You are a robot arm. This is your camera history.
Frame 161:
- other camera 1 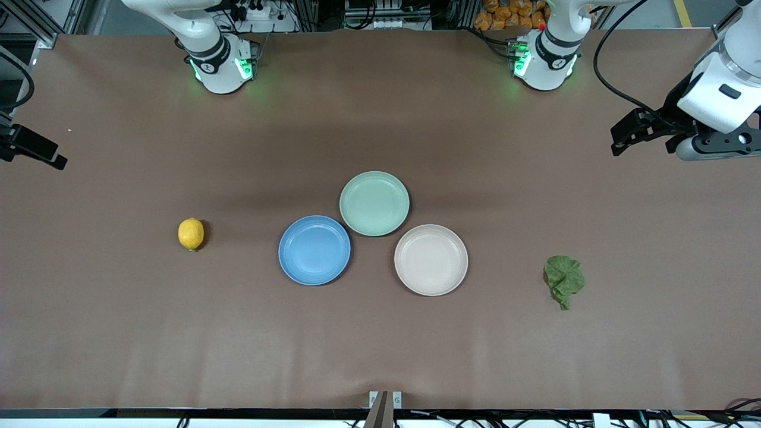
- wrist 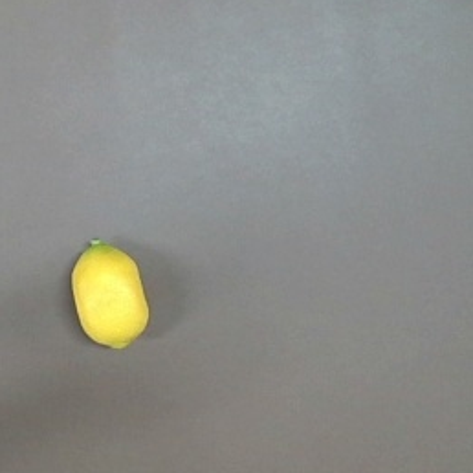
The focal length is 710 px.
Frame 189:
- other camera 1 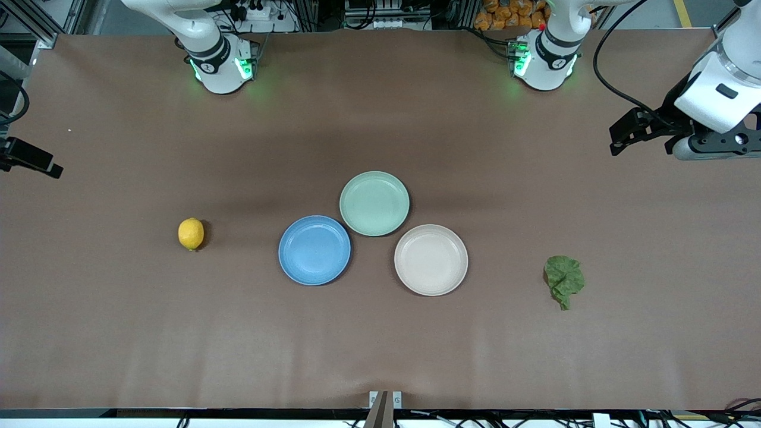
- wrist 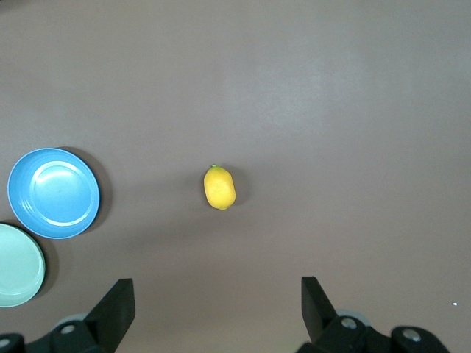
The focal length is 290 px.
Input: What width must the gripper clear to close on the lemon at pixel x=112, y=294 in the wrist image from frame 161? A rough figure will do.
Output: Roughly 6 centimeters
